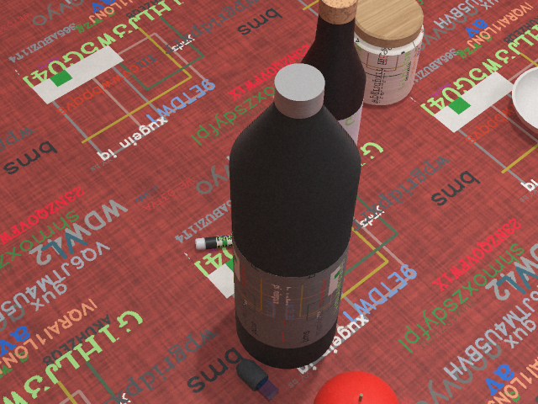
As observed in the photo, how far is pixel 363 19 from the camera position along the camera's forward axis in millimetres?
872

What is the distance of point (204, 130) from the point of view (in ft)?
3.018

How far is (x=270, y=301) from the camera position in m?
0.681

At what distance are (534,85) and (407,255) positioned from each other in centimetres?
24.7

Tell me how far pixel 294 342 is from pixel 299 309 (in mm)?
57

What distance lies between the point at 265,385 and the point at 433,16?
0.482 meters

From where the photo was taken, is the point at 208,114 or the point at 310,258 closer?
the point at 310,258

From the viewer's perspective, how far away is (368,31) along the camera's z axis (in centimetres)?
86.4

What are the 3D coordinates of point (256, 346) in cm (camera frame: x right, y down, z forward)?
(-1.0, 11.9, 75.6)

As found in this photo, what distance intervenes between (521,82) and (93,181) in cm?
44.2

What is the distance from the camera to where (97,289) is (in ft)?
2.675

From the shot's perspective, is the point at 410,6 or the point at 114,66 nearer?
the point at 410,6

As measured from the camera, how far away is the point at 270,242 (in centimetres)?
61.4

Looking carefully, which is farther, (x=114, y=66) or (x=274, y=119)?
(x=114, y=66)

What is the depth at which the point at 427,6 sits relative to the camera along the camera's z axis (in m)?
1.024

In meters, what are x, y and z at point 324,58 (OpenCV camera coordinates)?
(0.045, -0.116, 0.738)

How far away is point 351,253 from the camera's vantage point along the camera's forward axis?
33.04 inches
